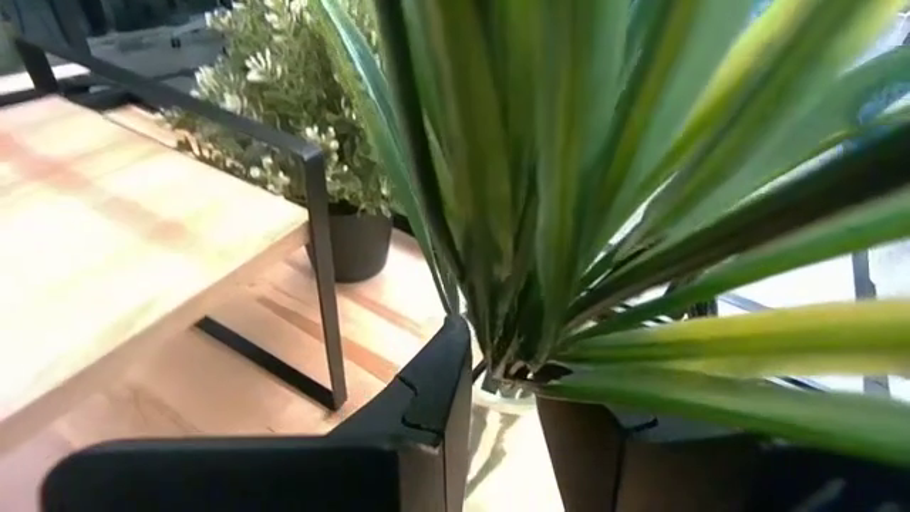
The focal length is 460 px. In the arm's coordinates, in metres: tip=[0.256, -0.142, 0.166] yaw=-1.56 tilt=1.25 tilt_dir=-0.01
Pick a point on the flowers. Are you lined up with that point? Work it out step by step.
Flowers: at (569, 185)
Where the gripper would land if lowered straight down: (494, 424)
Error right in the image: about 0.002 m
Error up in the image: about -0.014 m, ignoring height (the point only appears above the landing spot because of the viewpoint)
Image right, in the arm's axes = (cos(yaw), sin(yaw)) = (cos(-1.56), sin(-1.56)) = (0.011, -1.000)
Image up, in the arm's axes = (-sin(yaw), cos(yaw)) = (1.000, 0.011)
Move = error right * image right + error up * image up = 0.002 * (0.011, -1.000) + (-0.014) * (1.000, 0.011) = (-0.014, -0.002) m
New position = tip + move = (0.256, -0.142) + (-0.014, -0.002) = (0.242, -0.144) m
Length of the move = sqrt((-0.014)^2 + (-0.002)^2) = 0.014 m
Lined up (within 0.02 m)? 0.014 < 0.02, so yes
